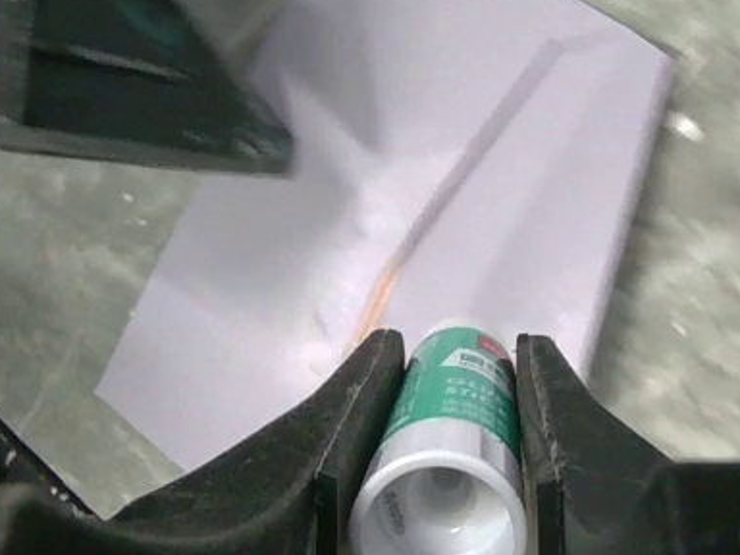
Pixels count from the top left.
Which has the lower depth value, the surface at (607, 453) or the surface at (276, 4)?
surface at (607, 453)
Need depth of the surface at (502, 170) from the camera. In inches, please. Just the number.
10.4
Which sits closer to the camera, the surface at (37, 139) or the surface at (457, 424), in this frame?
surface at (457, 424)
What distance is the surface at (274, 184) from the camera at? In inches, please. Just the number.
12.0
